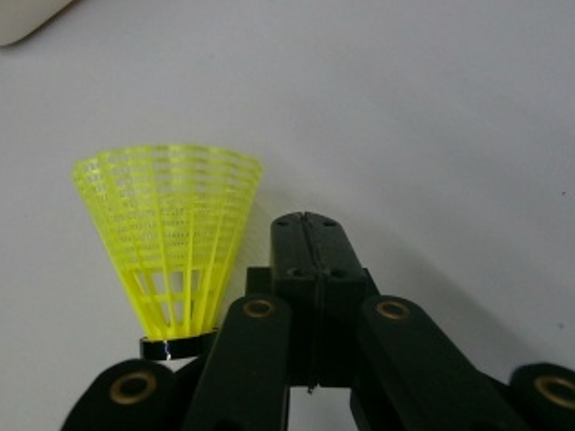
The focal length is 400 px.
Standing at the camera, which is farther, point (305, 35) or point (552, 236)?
point (305, 35)

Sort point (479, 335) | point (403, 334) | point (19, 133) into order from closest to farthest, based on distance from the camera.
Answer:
point (403, 334) < point (479, 335) < point (19, 133)

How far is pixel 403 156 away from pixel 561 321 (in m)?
0.074

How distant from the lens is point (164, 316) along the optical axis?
0.412ft

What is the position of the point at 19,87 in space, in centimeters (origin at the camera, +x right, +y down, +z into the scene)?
(-17.0, -8.1, 23.8)

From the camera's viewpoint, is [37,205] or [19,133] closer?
[37,205]

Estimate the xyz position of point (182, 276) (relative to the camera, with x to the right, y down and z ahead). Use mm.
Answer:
(-35, 20, 129)

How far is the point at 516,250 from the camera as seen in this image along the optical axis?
132 mm

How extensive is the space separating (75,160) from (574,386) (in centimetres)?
21.3

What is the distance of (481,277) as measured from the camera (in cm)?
13.1

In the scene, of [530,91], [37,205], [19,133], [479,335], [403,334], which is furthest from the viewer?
[19,133]

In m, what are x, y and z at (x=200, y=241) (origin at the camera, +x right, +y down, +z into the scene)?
(-0.029, 0.009, 0.127)

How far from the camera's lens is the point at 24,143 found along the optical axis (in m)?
0.214

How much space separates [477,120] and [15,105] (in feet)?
0.831

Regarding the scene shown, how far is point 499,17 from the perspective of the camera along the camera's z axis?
0.174m

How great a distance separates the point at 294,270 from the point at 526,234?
0.306 feet

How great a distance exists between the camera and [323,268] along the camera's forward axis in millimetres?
80

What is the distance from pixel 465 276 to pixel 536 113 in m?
0.069

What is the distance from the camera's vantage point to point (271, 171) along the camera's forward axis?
0.167 meters

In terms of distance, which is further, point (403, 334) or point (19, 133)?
point (19, 133)

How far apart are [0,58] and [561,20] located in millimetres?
321

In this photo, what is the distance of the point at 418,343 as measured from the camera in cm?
6.3

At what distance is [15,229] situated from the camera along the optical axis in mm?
188
